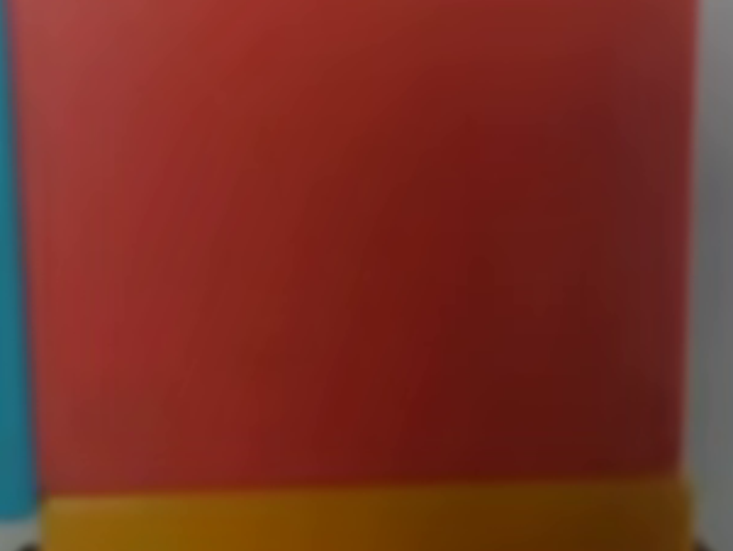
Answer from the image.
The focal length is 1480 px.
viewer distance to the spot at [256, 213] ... 91 mm.
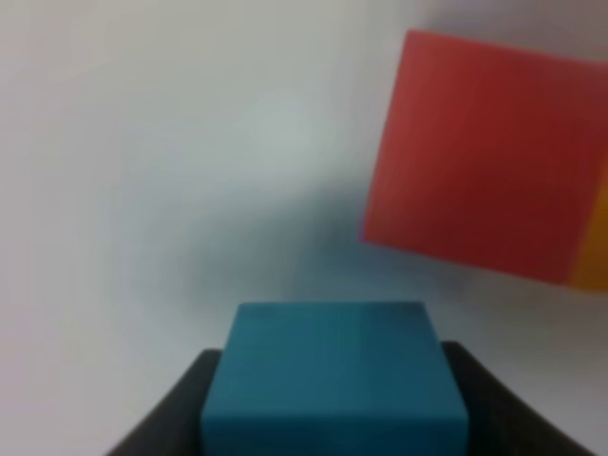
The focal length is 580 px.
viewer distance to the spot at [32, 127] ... 178 mm.
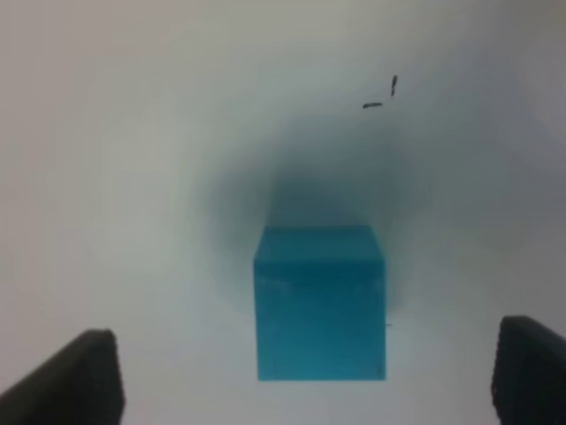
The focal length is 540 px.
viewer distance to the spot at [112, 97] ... 198 mm.
